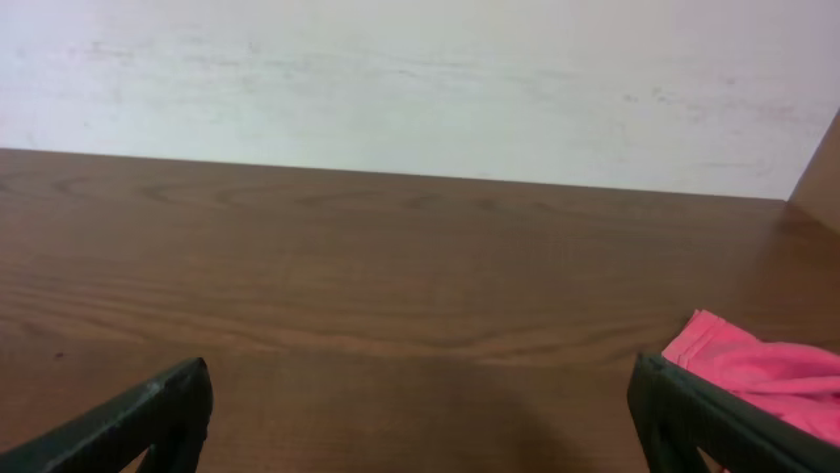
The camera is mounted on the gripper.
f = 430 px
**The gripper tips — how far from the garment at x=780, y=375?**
33.9 cm

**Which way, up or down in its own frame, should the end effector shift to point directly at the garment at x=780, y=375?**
down

